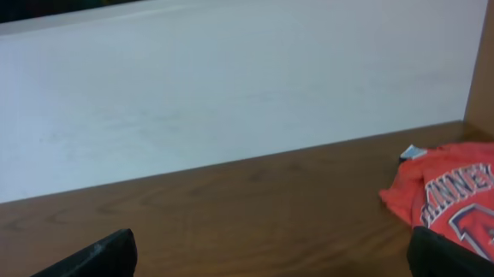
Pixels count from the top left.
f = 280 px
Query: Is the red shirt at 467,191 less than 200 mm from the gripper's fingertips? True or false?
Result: False.
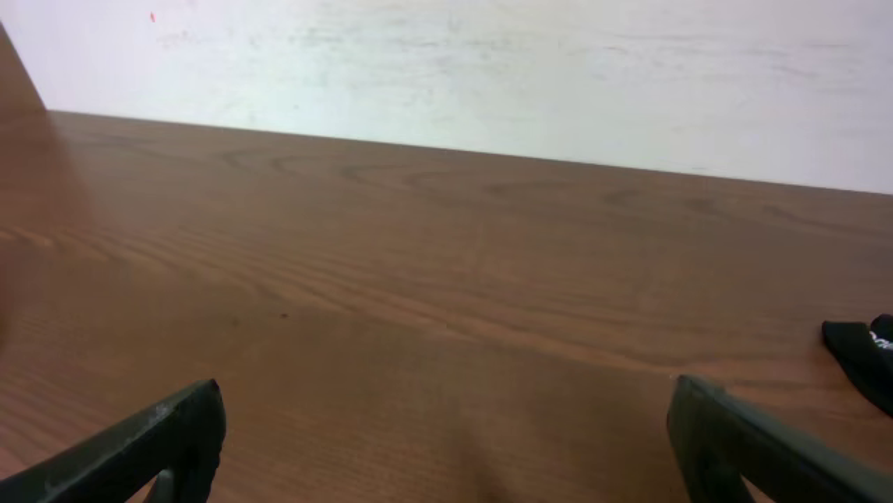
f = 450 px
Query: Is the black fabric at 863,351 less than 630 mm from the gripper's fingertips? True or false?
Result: True.
